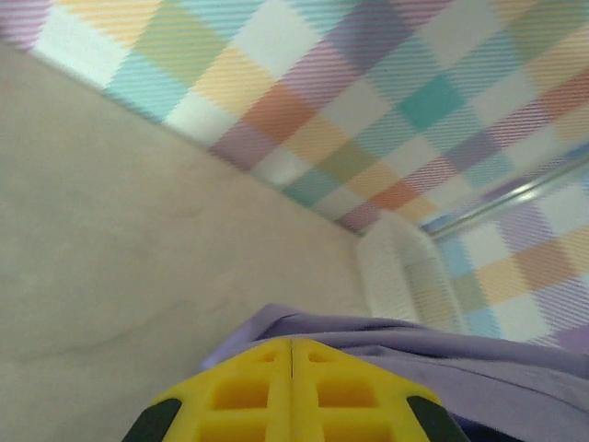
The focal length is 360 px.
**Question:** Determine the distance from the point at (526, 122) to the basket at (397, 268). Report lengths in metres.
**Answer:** 0.349m

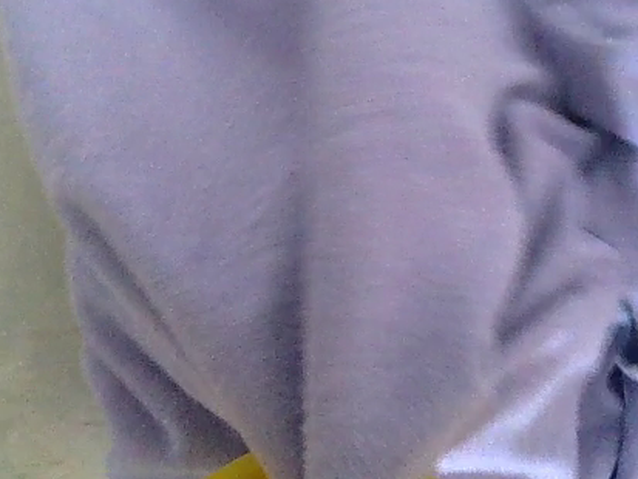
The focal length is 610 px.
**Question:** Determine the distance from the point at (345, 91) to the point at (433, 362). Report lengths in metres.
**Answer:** 0.062m

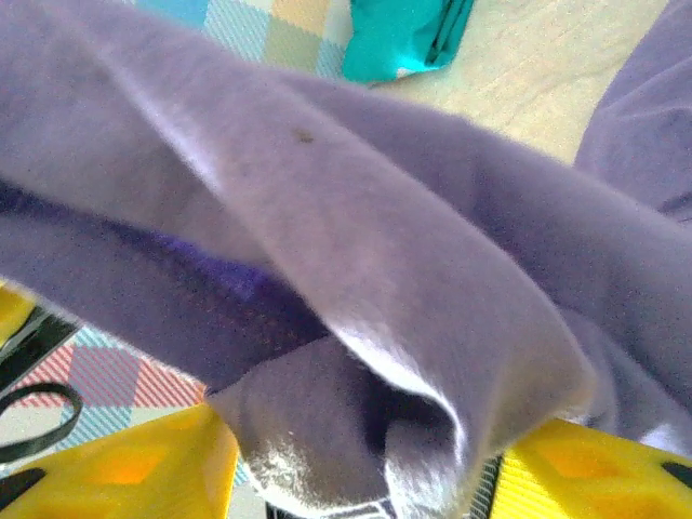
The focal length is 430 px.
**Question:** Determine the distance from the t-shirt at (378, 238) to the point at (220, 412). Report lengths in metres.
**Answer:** 0.047m

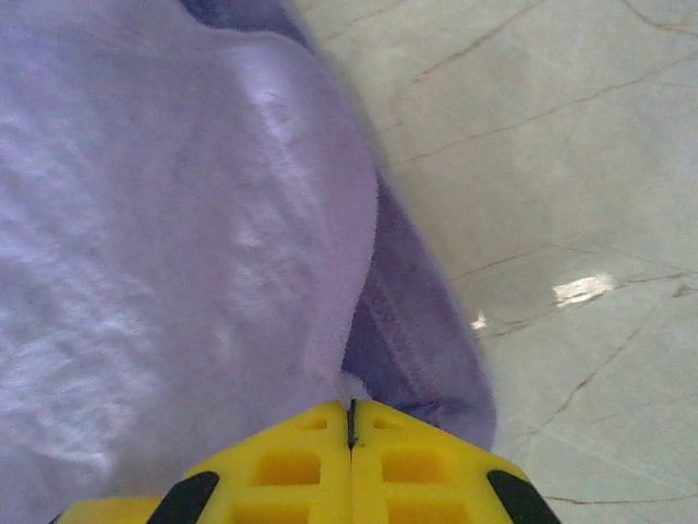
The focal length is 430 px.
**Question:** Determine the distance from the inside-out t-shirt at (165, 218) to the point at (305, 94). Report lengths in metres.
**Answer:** 0.053m

